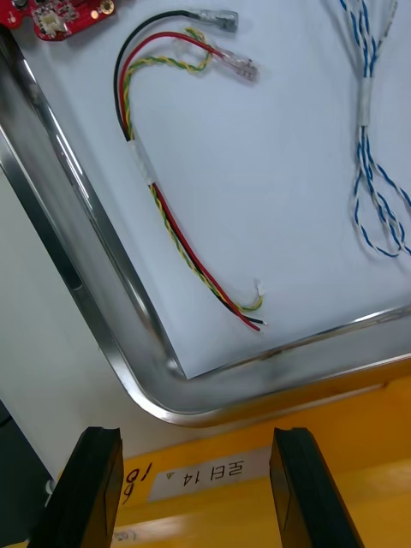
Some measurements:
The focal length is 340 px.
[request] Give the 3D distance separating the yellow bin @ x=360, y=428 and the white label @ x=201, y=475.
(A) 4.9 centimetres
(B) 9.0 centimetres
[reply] B
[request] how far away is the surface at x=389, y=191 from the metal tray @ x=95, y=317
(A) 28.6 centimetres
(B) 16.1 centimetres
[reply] B
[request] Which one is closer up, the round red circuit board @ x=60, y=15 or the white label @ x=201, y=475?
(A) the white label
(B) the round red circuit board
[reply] B
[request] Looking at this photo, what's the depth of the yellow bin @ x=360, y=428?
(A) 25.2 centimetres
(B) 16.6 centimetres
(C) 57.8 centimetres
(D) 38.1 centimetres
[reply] B
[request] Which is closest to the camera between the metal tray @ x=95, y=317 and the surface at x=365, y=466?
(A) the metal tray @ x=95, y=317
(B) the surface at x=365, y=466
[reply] B
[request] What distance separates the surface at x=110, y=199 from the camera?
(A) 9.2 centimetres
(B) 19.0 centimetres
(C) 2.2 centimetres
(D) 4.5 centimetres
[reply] B
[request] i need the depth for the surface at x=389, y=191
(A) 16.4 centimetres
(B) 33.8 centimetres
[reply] A
